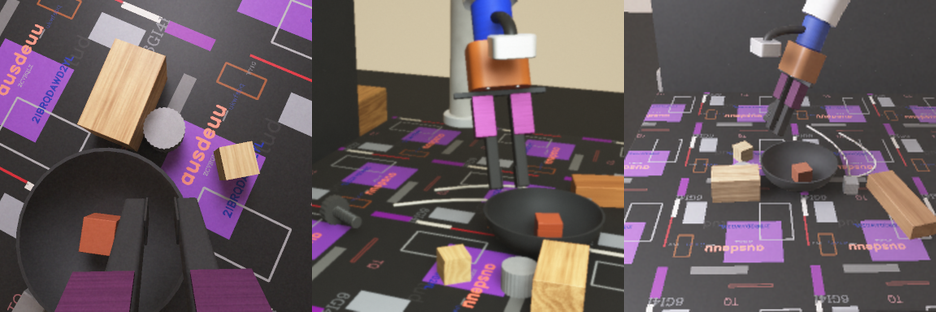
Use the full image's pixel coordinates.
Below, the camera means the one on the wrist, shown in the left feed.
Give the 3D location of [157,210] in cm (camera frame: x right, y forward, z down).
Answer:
(0.1, 22.6, 5.4)

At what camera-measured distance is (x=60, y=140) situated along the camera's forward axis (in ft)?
0.821

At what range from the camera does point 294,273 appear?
21.8 cm

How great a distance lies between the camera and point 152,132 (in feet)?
0.708

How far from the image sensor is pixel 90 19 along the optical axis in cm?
26.4

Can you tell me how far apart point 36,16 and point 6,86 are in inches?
3.52

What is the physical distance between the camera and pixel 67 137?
0.250 m

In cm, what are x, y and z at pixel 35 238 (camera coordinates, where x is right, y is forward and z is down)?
(-10.9, 20.9, 7.5)

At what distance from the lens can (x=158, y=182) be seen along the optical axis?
21.4 cm

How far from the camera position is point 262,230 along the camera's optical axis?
22.4cm

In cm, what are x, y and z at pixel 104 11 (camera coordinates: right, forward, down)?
(-5.9, 26.3, -16.5)

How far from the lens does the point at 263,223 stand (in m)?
0.225

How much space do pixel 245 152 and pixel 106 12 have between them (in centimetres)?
22.0

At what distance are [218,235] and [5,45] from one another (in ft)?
1.041

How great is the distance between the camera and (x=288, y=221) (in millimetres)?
223

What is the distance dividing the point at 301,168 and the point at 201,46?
0.167 m

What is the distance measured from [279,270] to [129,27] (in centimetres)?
30.0
